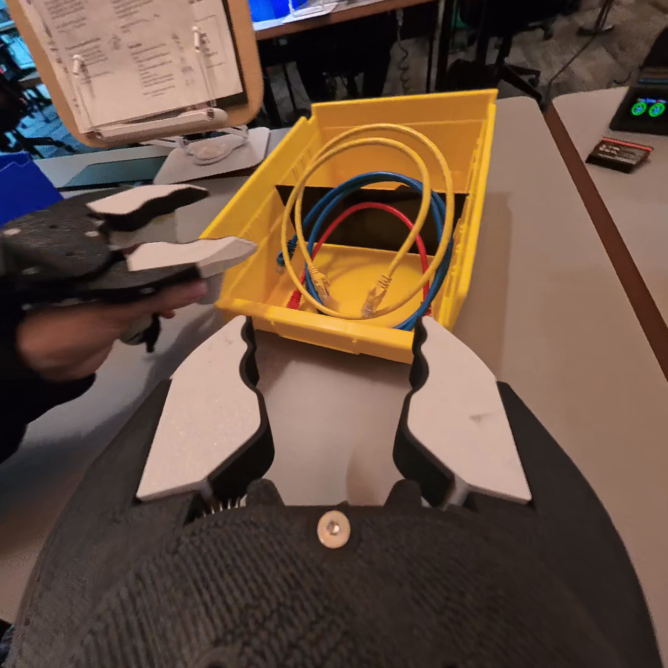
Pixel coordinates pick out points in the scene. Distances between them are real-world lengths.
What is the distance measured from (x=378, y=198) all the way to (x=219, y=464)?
0.930 ft

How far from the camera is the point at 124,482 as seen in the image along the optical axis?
0.199 feet

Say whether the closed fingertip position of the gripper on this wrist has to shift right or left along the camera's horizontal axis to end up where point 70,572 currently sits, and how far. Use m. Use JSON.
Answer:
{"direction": "left", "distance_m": 0.045}

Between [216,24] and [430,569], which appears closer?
[430,569]

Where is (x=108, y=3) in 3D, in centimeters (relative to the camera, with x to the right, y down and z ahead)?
(-29.7, -43.5, 36.9)

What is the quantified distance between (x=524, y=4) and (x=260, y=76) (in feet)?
6.26

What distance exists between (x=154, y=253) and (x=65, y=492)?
227mm

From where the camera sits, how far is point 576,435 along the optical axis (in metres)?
0.20

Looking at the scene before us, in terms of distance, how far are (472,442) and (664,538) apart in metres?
0.21

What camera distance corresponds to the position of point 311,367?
10.57 inches

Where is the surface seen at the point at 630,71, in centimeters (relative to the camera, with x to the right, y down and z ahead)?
(198.0, -175.5, 187.1)

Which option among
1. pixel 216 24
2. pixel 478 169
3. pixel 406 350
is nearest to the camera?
pixel 406 350

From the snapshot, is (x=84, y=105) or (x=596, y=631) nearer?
(x=596, y=631)

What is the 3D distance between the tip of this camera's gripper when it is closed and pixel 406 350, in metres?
0.09

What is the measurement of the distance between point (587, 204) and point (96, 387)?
23.59 inches

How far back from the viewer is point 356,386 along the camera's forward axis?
0.25 metres

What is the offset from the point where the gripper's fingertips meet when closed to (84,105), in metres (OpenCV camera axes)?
(-0.378, -0.338, 0.280)

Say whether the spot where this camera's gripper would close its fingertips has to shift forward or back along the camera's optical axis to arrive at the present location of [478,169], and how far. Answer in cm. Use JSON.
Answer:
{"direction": "forward", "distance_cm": 10.1}

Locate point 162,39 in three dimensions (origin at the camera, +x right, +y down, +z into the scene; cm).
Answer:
(-23.2, -39.8, 37.9)

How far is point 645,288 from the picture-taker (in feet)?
0.84

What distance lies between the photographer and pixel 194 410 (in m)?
0.08

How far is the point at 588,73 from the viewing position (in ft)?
6.39

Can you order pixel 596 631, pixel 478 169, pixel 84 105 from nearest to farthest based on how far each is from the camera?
pixel 596 631
pixel 478 169
pixel 84 105

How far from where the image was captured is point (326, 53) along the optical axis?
1367mm

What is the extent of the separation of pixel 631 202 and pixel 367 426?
39.0cm

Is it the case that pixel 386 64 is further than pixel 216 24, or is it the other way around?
pixel 386 64

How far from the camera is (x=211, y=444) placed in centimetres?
6.9
